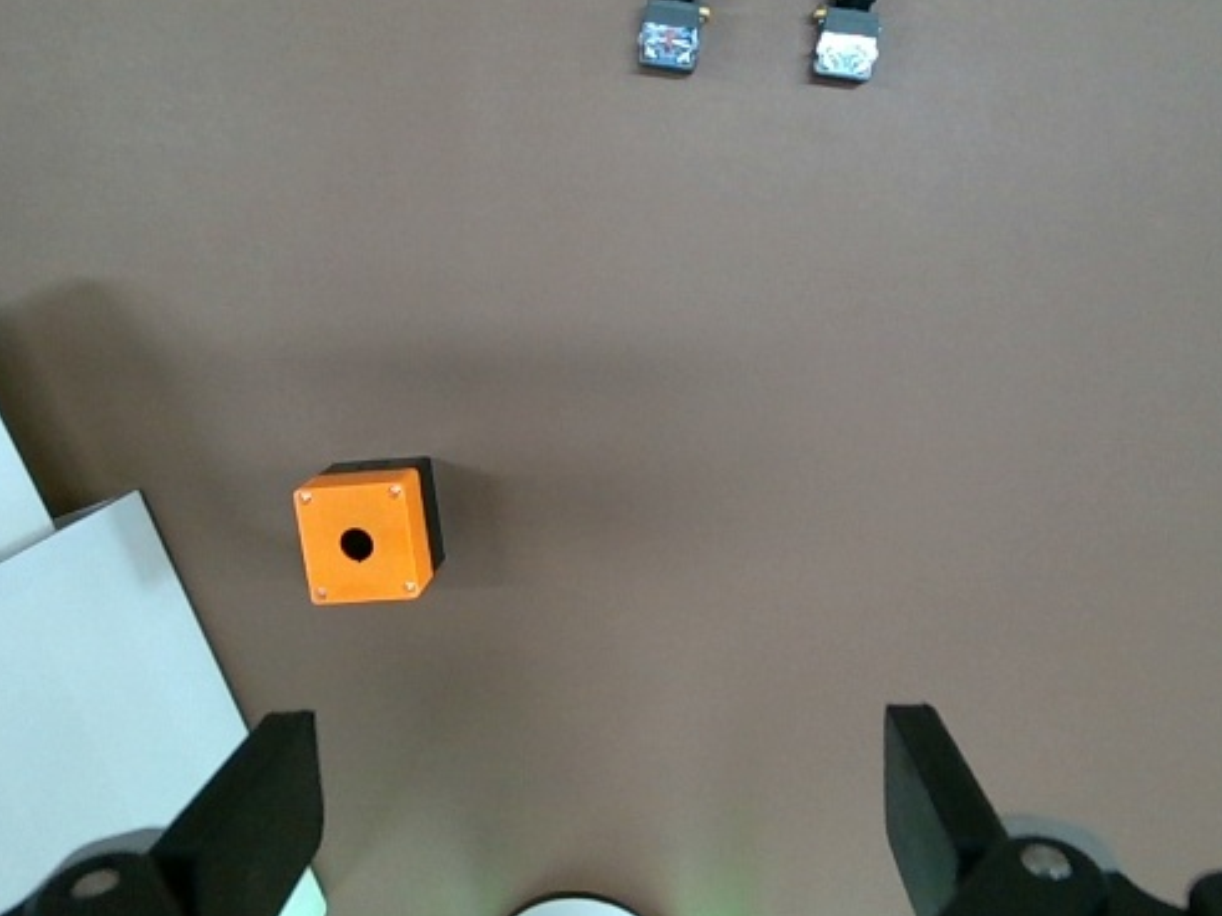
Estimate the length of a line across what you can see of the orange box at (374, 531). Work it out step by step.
Physical size ~ 8.6 cm
Edges: (302, 538), (438, 526)
Size in the image = sqrt((438 - 302)**2 + (538 - 526)**2) = 137 px
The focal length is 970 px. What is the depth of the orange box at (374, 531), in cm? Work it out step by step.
Distance = focal length * physical size / size in the image = 970 * 8.6 / 137 = 60.9 cm
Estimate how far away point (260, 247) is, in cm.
64.1
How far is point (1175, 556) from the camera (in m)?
0.650
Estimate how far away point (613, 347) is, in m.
0.642
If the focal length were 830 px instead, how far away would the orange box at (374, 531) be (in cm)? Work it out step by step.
Distance = focal length * physical size / size in the image = 830 * 8.6 / 137 = 52.1 cm
